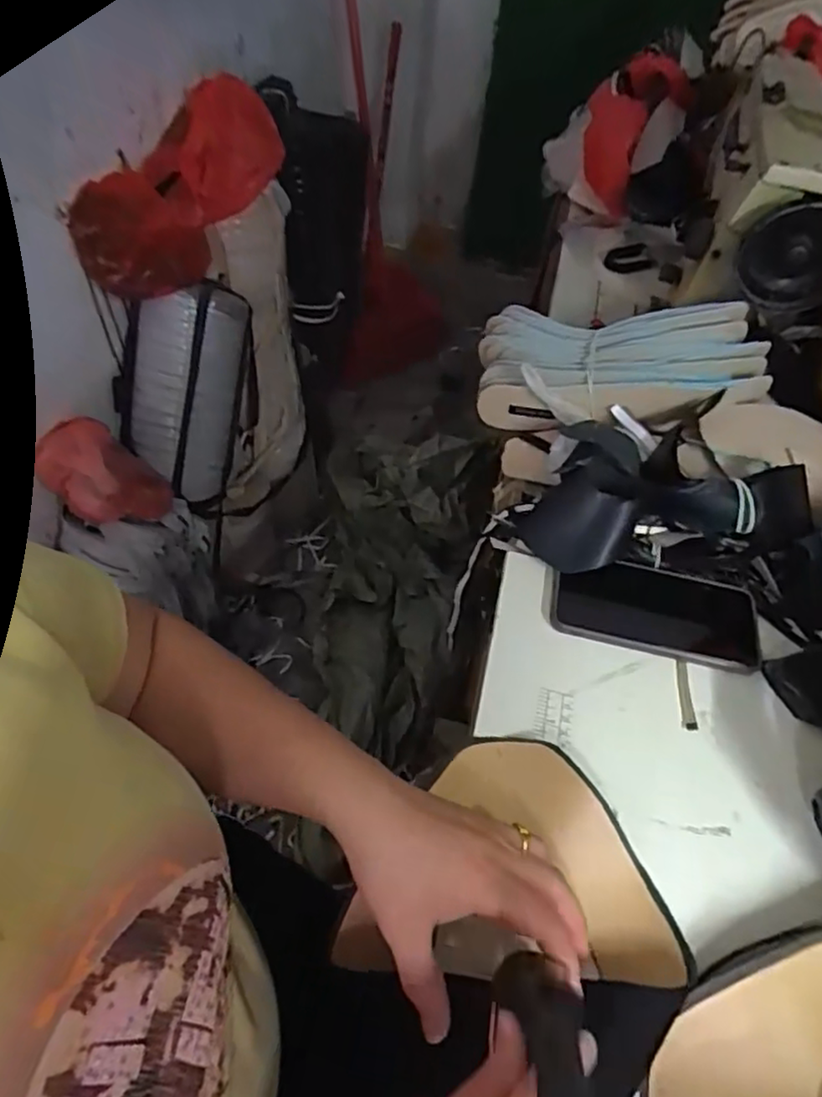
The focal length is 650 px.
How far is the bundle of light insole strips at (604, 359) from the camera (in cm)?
64.5
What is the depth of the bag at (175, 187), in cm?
94.0
